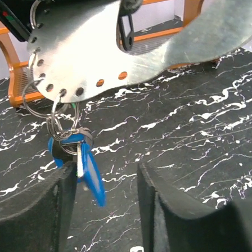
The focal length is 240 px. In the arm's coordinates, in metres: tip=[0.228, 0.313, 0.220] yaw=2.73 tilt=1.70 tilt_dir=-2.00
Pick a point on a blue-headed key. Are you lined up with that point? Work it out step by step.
Blue-headed key: pixel (89, 168)
Going straight down, the gripper lands at: (105, 166)
Error right in the image ~ -0.006 m
Error up in the image ~ -0.013 m
Image right, in the arm's axes = (cos(yaw), sin(yaw)) = (cos(2.73), sin(2.73)) = (-0.916, 0.400)
Image up, in the arm's axes = (-sin(yaw), cos(yaw)) = (-0.400, -0.916)
Move = error right * image right + error up * image up = -0.006 * (-0.916, 0.400) + (-0.013) * (-0.400, -0.916) = (0.011, 0.010) m
Goal = tip + move = (0.228, 0.313) + (0.011, 0.010) = (0.239, 0.323) m
Distance to move = sqrt(0.011**2 + 0.010**2) = 0.015 m
Lined up (within 0.02 m)? 0.015 < 0.02, so yes
